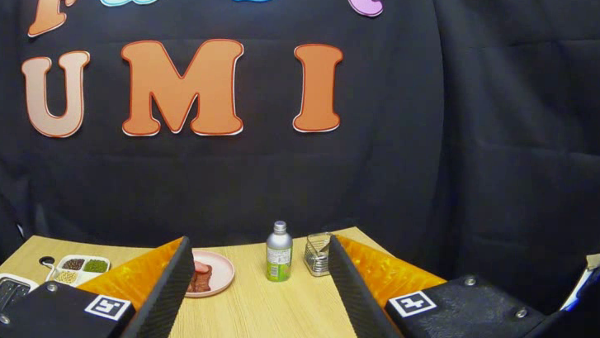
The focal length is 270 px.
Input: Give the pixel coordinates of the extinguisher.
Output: No extinguisher in this image.
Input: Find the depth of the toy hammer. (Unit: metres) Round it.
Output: No toy hammer visible.
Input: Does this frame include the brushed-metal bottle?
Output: Yes.
